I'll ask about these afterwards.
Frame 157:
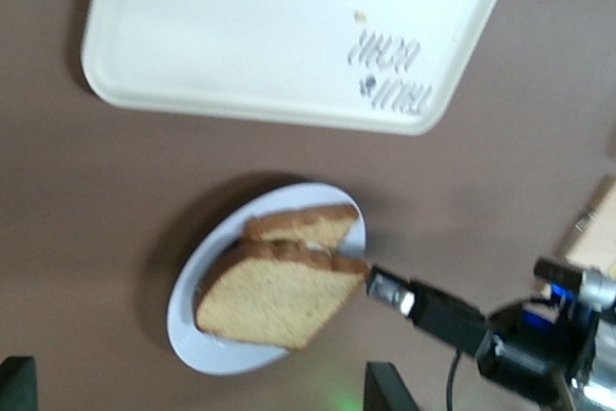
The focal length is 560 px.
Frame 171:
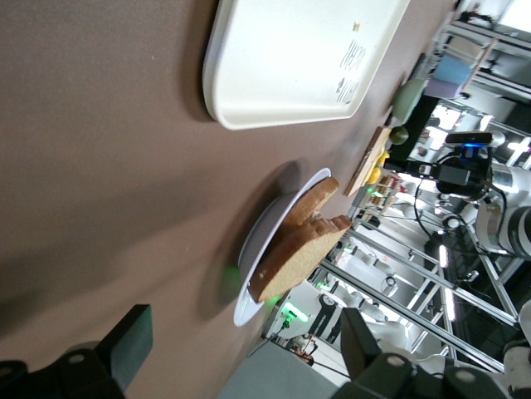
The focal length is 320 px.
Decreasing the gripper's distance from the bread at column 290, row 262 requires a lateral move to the right.
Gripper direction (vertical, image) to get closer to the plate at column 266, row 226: up.
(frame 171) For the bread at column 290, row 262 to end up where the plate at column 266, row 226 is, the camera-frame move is 2.4 cm left, 3.6 cm up and 0.2 cm back.
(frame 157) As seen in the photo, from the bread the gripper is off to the left.
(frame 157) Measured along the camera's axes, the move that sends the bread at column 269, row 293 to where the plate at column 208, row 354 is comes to 5.5 cm left, 7.1 cm down and 6.0 cm forward.
